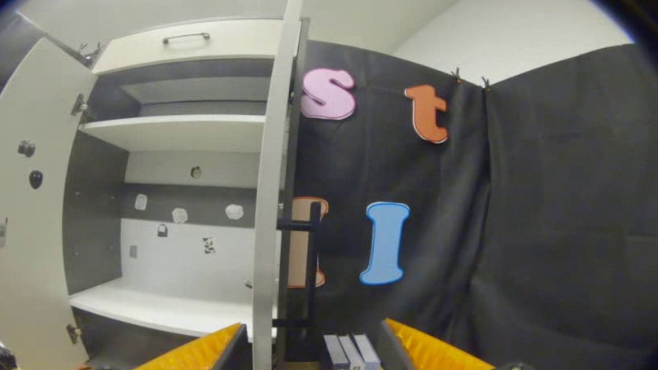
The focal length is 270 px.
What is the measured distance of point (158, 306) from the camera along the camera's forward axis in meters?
0.47

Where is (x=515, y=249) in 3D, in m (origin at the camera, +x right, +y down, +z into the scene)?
(0.651, 0.222, 0.706)

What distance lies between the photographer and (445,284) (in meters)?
0.83

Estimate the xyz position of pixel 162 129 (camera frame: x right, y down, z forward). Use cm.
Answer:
(-36.1, -15.1, 48.2)

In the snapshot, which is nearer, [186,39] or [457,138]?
[186,39]

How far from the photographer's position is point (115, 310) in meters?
0.36

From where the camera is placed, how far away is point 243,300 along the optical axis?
662 millimetres

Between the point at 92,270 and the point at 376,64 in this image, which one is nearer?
the point at 92,270

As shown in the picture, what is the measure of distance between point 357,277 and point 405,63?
962mm

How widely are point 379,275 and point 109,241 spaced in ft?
2.85

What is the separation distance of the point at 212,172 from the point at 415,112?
0.74m

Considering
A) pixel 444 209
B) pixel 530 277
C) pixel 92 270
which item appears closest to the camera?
pixel 92 270

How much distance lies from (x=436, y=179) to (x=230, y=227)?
2.371 feet

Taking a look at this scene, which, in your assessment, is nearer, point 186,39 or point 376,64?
point 186,39

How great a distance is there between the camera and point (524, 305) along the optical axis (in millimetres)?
591

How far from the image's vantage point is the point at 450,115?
0.95m

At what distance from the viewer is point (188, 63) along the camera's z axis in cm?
46.8

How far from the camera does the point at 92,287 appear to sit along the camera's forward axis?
0.43 m

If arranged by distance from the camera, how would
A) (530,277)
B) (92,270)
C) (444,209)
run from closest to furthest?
(92,270) < (530,277) < (444,209)

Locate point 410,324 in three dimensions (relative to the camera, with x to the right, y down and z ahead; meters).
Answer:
(0.313, 0.565, 0.793)

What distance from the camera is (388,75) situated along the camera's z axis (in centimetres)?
92.0

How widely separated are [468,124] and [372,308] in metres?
0.90

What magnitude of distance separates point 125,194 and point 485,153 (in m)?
1.29
